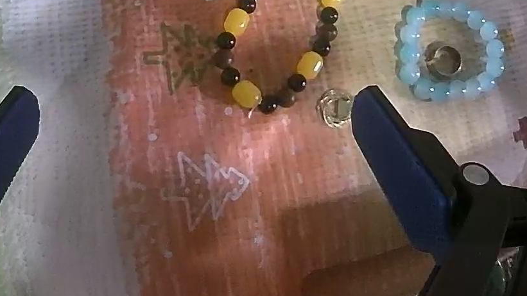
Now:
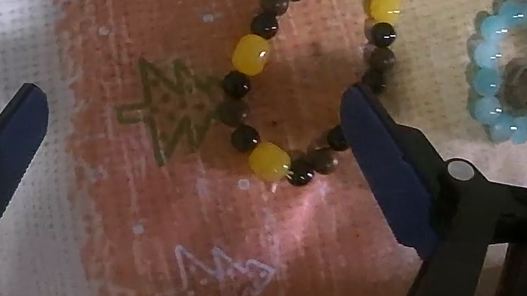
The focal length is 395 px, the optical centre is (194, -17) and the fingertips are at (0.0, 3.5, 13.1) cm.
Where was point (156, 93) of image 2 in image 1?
[171, 46]
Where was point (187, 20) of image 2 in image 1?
out of view
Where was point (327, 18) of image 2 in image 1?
[290, 3]
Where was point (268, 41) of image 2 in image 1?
[249, 14]
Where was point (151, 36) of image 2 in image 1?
[169, 8]
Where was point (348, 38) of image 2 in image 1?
[304, 17]
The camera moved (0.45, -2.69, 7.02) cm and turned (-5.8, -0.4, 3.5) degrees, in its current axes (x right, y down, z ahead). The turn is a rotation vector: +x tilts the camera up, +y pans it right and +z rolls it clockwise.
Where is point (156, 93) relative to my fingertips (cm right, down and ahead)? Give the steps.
In image 1: (171, 46)
Lens distortion: small
With the camera's turn undone = (171, 46) rotated by (5.8, 0.4, -3.5) degrees = (177, 7)
Parallax in y = 7 - 93 = -86 px
Pixels from centre = 7 - (-17) = 24 px
Depth = (focal length * move down - pixels from centre * move ahead) / parallax = (395 * (-2.69) - 24 * 7.02) / (-86) = (-1062.55 - 168.48) / (-86) = -1231.03 / (-86) = 14.3 cm
Right of the camera = (x - centre x) * depth / focal length = (156 - 194) * 14.3 / 395 = -1.4 cm
Down from the camera = (y - centre y) * depth / focal length = (93 - (-17)) * 14.3 / 395 = 4.0 cm
Offset = (right, down, depth) - fingertips = (-1.4, 4.0, 14.3) - (0.0, 3.5, 13.1) = (-1.4, 0.5, 1.2) cm
Would the fingertips close on that exact spot? maybe
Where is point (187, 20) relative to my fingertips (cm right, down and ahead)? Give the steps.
In image 1: out of view, so can't triangulate
Estimated depth: about 14.5 cm
Right of the camera = (x - centre x) * depth / focal length = (187 - 194) * 14.5 / 395 = -0.3 cm
Down from the camera = (y - centre y) * depth / focal length = (20 - (-17)) * 14.5 / 395 = 1.4 cm
Offset = (right, down, depth) - fingertips = (-0.3, 1.4, 14.5) - (0.0, 3.5, 13.1) = (-0.3, -2.1, 1.4) cm
Would the fingertips close on that exact spot? no
